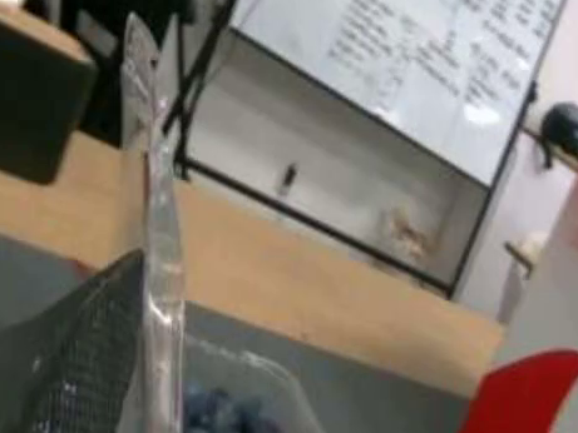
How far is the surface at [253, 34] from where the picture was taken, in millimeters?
It's 2518 mm away.

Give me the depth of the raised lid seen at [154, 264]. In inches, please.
Around 5.3 in.

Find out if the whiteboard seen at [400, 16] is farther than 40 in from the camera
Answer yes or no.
Yes

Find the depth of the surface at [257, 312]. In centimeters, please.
47.6 cm.

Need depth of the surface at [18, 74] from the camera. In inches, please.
The camera is 17.2 in from the surface at [18, 74].

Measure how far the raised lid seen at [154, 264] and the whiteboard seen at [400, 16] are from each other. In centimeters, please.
approx 270.9 cm

